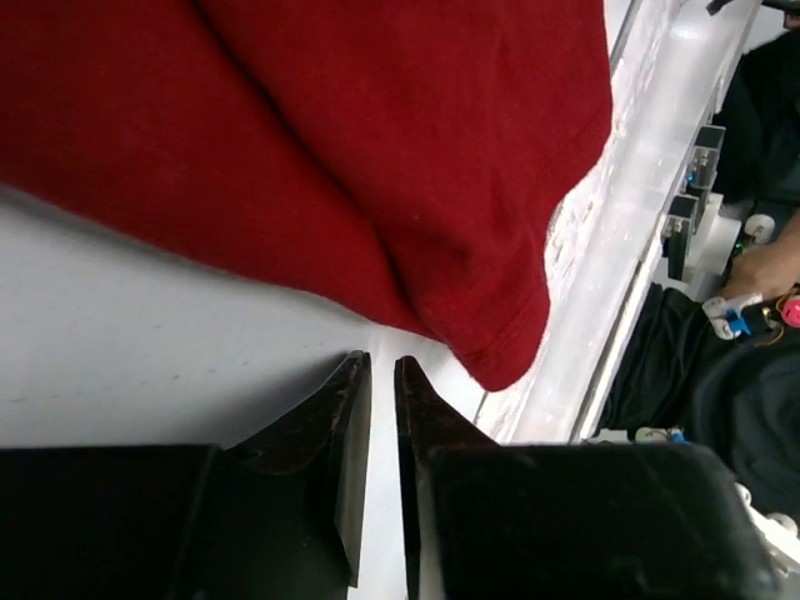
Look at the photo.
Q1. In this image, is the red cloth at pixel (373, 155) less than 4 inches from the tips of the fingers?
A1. yep

